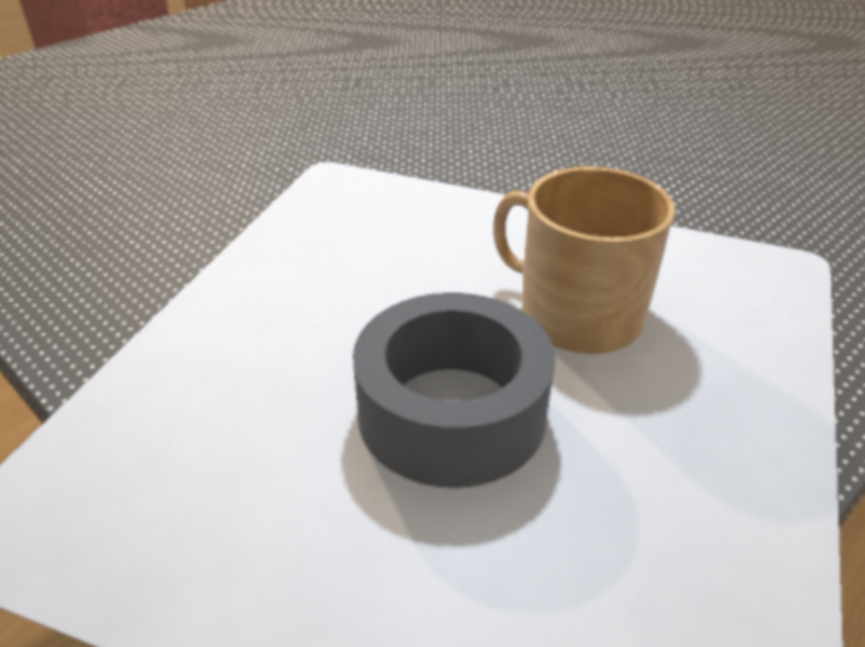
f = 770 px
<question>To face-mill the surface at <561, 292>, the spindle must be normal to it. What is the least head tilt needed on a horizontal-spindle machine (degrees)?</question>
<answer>1</answer>
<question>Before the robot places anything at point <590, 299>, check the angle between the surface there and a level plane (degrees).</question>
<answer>89</answer>
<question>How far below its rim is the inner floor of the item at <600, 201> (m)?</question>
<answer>0.083</answer>
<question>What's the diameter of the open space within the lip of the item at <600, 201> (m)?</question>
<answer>0.082</answer>
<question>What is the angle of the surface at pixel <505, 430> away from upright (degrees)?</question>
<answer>0</answer>
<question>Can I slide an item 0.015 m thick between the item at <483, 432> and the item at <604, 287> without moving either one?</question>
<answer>yes</answer>
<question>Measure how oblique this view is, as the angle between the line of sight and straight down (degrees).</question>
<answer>51</answer>
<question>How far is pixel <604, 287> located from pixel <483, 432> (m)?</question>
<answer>0.131</answer>
